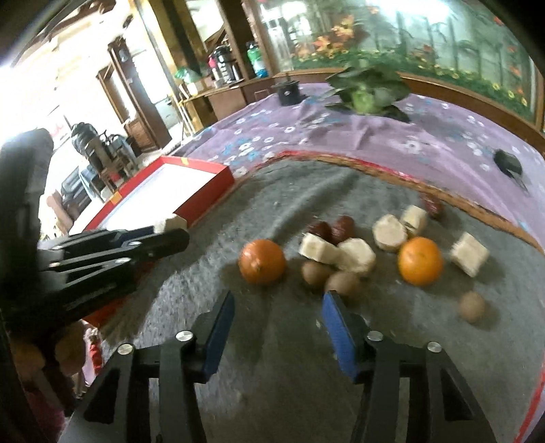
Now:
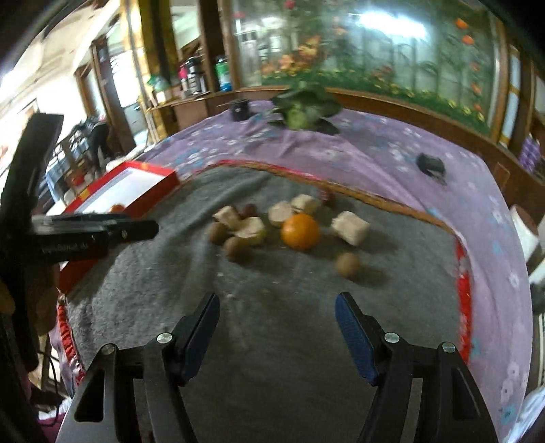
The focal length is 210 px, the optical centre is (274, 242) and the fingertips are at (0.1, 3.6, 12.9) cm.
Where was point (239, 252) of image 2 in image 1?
[347, 294]
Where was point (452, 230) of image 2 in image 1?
[542, 249]
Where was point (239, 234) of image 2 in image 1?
[344, 267]
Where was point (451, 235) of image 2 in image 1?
[542, 256]
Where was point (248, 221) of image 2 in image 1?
[351, 246]
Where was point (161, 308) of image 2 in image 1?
[233, 368]
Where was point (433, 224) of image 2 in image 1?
[529, 242]
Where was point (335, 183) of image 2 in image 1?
[434, 187]
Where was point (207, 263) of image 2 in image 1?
[298, 305]
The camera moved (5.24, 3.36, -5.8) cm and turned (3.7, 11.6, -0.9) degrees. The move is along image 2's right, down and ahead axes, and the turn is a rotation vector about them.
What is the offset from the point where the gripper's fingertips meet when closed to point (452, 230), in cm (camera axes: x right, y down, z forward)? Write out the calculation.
Match in image 1: (542, 249)
Lens distortion: too large to triangulate
Depth by eye: about 18.3 cm
Right of the camera: about 21.1 cm
Down from the camera: about -1.4 cm
Offset = (right, down, depth) - fingertips = (21.1, -1.4, 18.3) - (0.1, 3.6, 12.9) = (21.0, -5.0, 5.4) cm
Between the fingers? no
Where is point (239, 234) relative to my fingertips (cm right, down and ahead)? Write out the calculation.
Match in image 1: (344, 267)
Lens distortion: small
Without the rotation = (344, 267) rotated by (-3.7, -11.6, 0.9) degrees = (299, 280)
Shift in x = 299 - 239 = 60 px
Pixels from centre = 299 - 274 = 25 px
Depth = (focal length * move right - pixels from centre * move ahead) / shift = (210 * 5.24 - 25 * (-5.8)) / 60 = (1100.4 - (-145)) / 60 = 1245.4 / 60 = 20.8 cm
Right of the camera = (x - centre x) * depth / focal length = (239 - 274) * 20.8 / 210 = -3.5 cm
Down from the camera = (y - centre y) * depth / focal length = (234 - 242) * 20.8 / 210 = -0.8 cm
Offset = (right, down, depth) - fingertips = (-3.5, -0.8, 20.8) - (0.1, 3.6, 12.9) = (-3.6, -4.4, 7.9) cm
Between the fingers? no
